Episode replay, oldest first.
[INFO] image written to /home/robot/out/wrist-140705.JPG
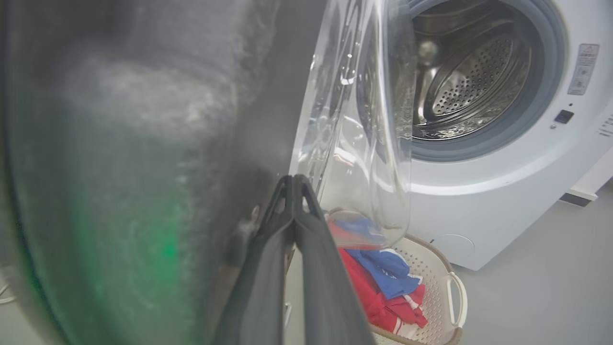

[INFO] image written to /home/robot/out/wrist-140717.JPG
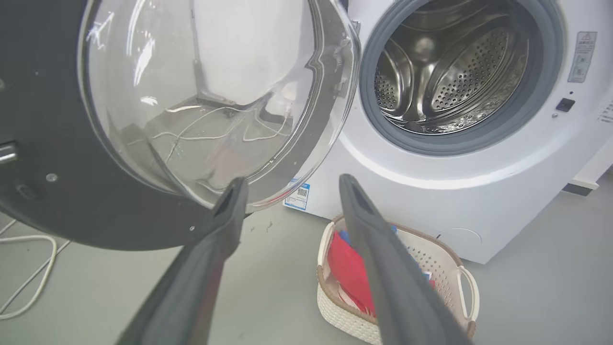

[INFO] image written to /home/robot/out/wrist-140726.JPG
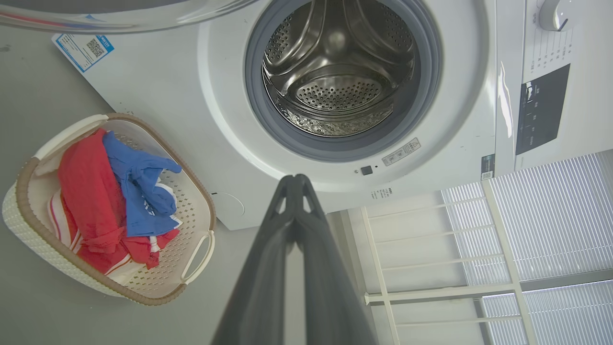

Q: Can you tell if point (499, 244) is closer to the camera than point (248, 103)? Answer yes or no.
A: No.
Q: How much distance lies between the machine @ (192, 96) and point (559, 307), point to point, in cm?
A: It's about 221.6 centimeters.
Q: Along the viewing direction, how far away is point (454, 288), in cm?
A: The depth is 168.4 centimeters.
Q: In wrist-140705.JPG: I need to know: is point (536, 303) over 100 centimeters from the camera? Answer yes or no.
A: No.
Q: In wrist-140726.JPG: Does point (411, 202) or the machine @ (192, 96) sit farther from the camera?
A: The more distant is point (411, 202).
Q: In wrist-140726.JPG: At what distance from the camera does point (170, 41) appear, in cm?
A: About 39.2 centimeters.
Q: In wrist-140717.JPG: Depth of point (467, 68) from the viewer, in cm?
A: About 74.2 centimeters from the camera.
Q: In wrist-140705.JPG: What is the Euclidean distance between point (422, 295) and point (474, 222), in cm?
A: It comes to 21.7 centimeters.
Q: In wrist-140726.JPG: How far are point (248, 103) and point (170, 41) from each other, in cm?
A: They're about 16.3 centimeters apart.
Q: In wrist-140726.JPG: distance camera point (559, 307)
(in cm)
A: It's about 131.5 centimeters away.
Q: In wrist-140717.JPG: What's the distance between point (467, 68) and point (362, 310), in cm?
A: ~78.4 centimeters
